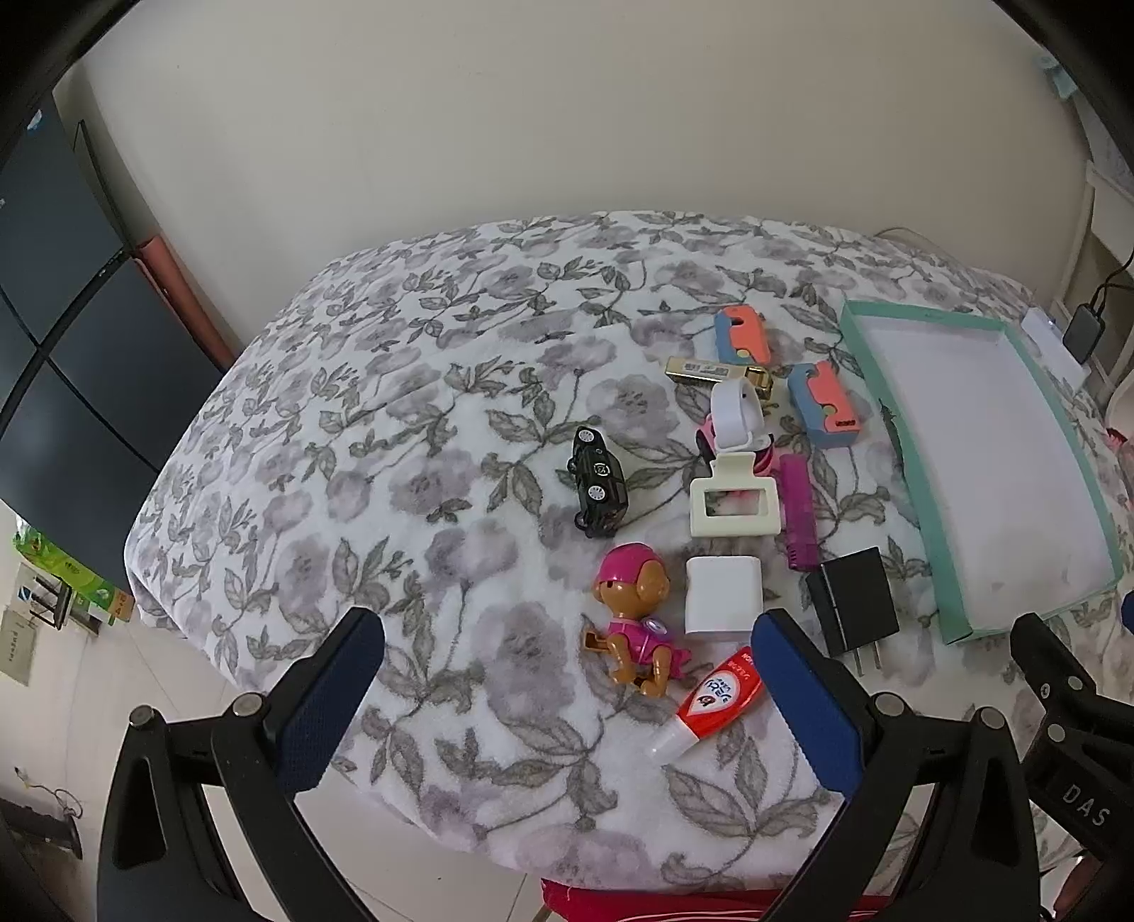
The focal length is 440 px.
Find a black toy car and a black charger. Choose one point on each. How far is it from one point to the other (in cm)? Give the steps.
Black toy car: pixel (599, 481), depth ~ 26.1 cm
Black charger: pixel (852, 605), depth ~ 18.7 cm
Difference across the image ~ 14.6 cm
Depth difference = 26.1 - 18.7 = 7.4 cm
Distance = sqrt(difference across the image**2 + depth difference**2) = sqrt(14.6**2 + 7.4**2) = 16.4 cm
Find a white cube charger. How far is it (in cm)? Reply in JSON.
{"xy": [723, 594], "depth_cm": 21.2}
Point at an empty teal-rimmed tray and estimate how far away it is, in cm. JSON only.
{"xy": [922, 490], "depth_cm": 21.3}
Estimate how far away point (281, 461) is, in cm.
39.2
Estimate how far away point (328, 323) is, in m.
0.547
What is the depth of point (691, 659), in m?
0.219
